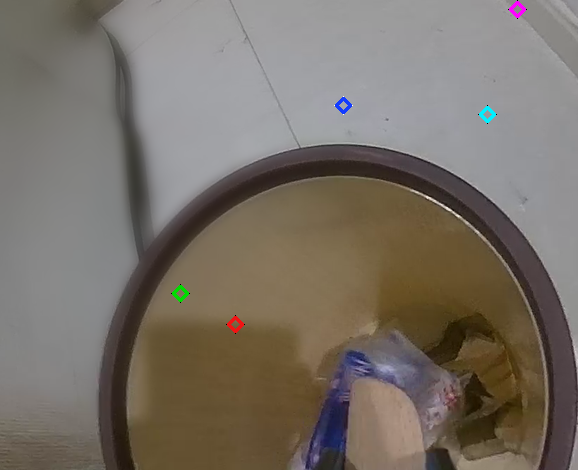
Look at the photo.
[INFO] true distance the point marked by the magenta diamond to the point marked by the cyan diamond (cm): 15.4
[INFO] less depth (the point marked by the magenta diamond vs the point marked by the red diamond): point marked by the red diamond
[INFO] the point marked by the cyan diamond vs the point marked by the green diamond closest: point marked by the green diamond
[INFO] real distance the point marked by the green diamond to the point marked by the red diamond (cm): 5.4
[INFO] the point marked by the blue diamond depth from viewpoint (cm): 58.0
